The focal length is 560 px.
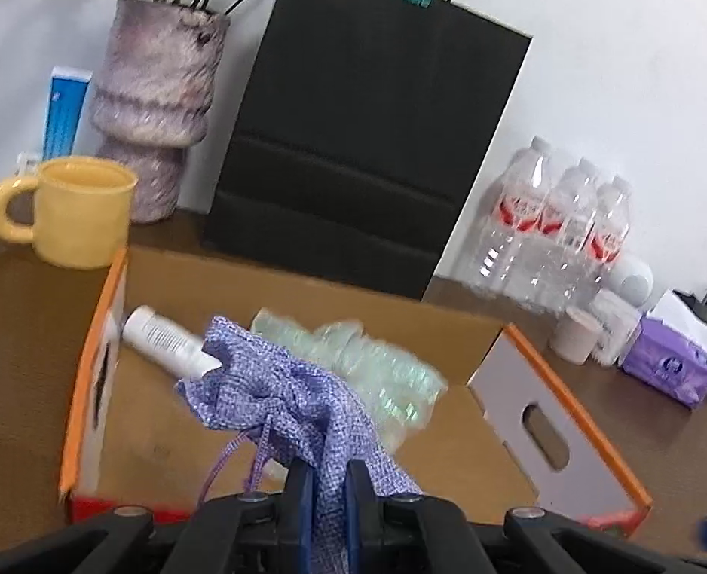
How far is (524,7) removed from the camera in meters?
0.628

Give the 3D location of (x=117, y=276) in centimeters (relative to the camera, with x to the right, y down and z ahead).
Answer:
(-14.8, -0.8, 33.3)

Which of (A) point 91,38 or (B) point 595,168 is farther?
(B) point 595,168

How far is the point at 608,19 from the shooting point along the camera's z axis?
0.639 m

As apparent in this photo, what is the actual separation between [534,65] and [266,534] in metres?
0.706

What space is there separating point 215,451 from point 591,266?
601 mm

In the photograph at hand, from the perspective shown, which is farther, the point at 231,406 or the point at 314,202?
the point at 314,202

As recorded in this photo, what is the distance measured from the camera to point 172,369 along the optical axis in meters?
0.371

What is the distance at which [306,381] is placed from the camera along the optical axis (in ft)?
0.506

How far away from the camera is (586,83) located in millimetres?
677

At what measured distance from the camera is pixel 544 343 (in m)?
0.690

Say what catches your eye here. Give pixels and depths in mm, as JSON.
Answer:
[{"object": "box", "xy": [554, 431], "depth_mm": 401}, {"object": "purple pouch", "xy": [294, 400], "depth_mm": 148}]

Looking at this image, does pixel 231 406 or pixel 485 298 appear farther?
pixel 485 298

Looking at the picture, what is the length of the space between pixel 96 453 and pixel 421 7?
486mm

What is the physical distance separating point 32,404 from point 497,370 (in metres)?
0.371

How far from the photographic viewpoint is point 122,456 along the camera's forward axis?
0.971 ft

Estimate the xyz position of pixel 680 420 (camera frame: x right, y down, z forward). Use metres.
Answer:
(0.424, 0.163, 0.625)

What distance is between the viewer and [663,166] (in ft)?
2.424
